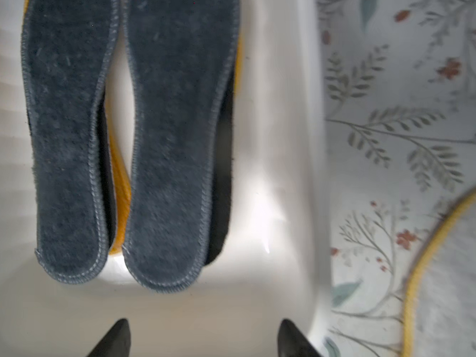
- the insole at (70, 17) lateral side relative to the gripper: Left
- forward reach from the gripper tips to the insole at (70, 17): 6.0 inches
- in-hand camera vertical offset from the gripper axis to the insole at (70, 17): 4.7 inches up
